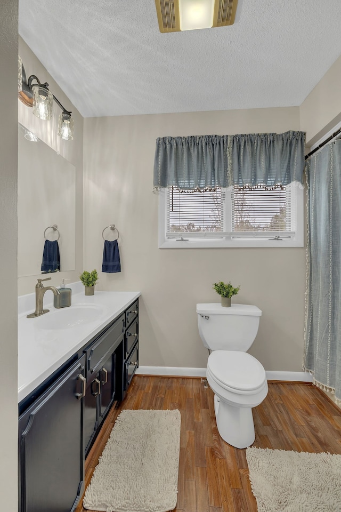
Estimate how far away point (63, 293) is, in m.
1.781
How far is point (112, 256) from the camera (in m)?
2.402
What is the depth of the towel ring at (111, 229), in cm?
246.4
